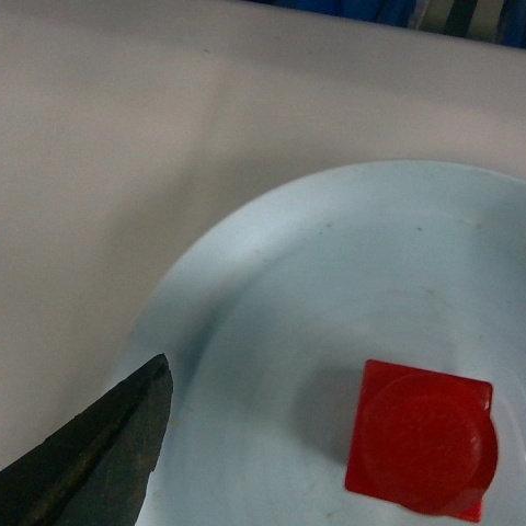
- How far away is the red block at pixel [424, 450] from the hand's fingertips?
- Approx. 23 mm
